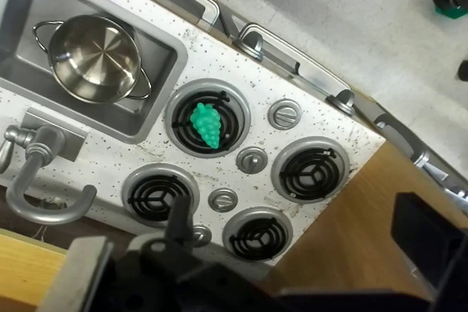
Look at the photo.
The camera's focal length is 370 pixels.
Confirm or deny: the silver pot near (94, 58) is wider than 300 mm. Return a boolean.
False
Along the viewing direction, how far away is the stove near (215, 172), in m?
Roughly 0.624 m from the viewpoint.
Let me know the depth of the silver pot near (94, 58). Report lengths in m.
About 0.559 m.
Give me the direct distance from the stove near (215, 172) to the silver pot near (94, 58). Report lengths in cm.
25.8 cm
